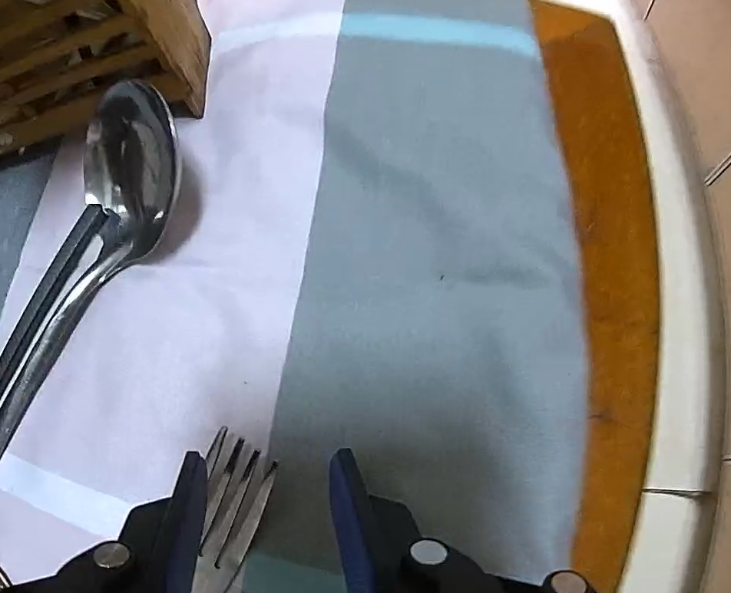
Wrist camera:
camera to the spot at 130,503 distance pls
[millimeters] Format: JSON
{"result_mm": 126}

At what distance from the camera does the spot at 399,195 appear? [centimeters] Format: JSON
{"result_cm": 15.3}

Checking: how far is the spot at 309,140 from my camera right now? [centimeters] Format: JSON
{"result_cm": 16.3}

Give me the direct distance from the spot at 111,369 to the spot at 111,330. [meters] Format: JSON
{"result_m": 0.014}

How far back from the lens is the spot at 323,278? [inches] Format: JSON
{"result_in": 5.8}

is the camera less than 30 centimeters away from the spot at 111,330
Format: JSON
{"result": true}

